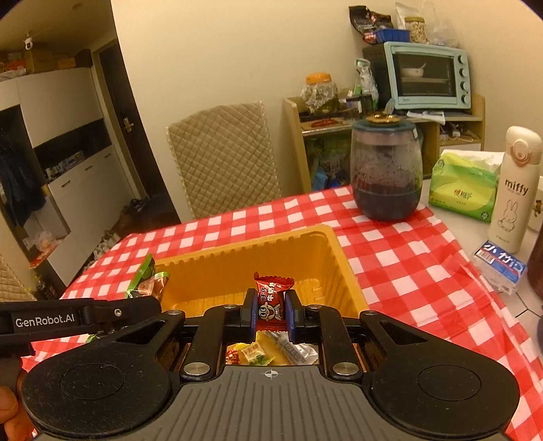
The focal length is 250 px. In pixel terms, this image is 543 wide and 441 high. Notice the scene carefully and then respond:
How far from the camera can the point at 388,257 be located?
333 millimetres

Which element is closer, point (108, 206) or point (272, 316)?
point (272, 316)

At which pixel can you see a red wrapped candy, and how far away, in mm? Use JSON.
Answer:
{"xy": [272, 299], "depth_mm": 128}

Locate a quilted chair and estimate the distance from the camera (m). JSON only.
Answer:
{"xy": [224, 156], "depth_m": 1.040}

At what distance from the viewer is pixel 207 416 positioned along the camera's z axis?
4.1cm

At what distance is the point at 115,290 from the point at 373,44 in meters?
1.285

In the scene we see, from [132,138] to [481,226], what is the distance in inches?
131.70

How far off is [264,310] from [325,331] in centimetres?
5.3

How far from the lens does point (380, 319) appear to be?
8.4 cm

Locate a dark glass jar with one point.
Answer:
(387, 170)

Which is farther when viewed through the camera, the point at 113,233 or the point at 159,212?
the point at 159,212

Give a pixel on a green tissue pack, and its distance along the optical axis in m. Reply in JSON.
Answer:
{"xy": [462, 187], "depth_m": 0.352}

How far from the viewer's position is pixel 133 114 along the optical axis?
250.4 cm

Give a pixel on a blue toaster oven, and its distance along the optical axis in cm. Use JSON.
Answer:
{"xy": [428, 75], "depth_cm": 78.3}

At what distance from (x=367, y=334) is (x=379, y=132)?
0.338 metres

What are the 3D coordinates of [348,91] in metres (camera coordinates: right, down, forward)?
(0.387, -0.711, 1.073)

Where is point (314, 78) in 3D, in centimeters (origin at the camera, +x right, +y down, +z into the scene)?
(19.1, -68.0, 94.1)

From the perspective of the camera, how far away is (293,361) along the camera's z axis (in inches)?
8.96

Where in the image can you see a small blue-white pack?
(499, 265)

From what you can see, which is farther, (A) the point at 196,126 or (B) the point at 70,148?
(B) the point at 70,148

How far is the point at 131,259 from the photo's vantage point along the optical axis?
0.489m

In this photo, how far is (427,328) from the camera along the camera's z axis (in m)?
0.225

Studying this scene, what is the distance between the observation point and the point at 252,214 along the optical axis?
20.54 inches
